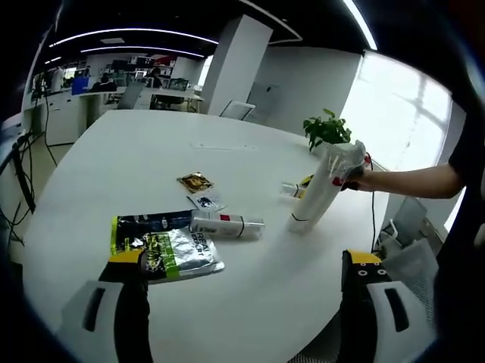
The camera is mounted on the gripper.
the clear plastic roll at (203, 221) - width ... 3 cm
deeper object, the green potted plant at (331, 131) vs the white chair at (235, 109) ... the white chair
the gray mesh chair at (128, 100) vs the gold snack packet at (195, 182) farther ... the gray mesh chair
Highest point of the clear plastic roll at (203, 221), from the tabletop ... 3 cm
